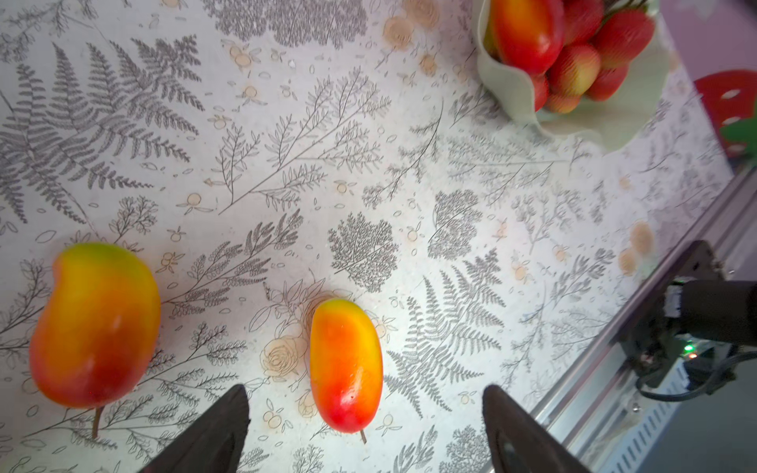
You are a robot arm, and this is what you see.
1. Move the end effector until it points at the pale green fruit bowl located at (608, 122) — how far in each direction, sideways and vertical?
23.9 cm right, 7.3 cm up.
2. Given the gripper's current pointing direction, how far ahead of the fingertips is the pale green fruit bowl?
21.8 cm.
